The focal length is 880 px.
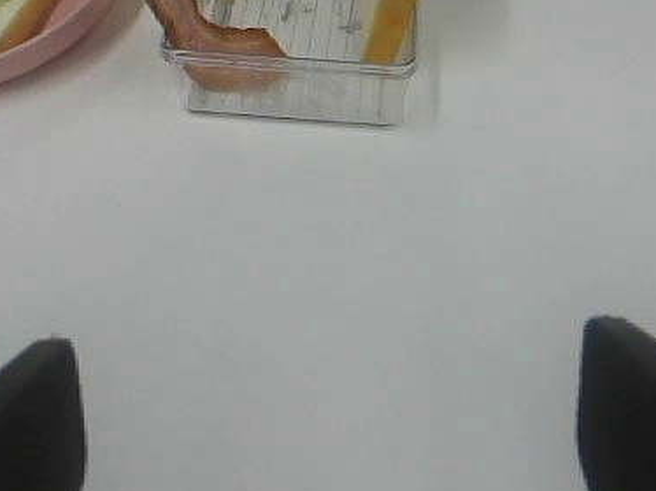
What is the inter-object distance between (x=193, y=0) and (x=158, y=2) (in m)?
0.025

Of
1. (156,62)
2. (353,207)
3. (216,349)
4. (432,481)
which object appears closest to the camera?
(432,481)

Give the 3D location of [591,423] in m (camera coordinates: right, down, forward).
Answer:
(0.035, 0.023, 0.119)

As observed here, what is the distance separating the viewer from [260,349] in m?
0.395

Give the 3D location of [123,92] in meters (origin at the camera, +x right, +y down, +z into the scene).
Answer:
(-0.115, -0.086, 0.487)

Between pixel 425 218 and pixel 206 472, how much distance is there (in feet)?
0.529

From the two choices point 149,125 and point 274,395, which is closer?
point 274,395

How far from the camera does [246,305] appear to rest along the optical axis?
16.05 inches

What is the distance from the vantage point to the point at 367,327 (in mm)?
402

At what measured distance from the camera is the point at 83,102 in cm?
48.3

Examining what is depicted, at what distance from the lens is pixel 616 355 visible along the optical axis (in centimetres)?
10.8

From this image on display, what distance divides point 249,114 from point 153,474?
19.9 cm

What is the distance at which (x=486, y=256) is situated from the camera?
1.393 feet

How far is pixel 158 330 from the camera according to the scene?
40.0cm

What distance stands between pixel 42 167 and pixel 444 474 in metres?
0.252

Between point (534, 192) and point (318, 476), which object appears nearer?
point (318, 476)

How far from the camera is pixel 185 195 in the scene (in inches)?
17.52

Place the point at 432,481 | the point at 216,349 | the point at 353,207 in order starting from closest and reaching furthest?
the point at 432,481, the point at 216,349, the point at 353,207

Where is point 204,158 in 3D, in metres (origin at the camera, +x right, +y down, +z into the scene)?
(-0.065, -0.046, 0.460)

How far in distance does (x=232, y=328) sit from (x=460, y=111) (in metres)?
0.180

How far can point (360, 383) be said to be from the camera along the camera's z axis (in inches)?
15.19

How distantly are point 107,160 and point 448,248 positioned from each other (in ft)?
0.599

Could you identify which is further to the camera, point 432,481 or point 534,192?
point 534,192
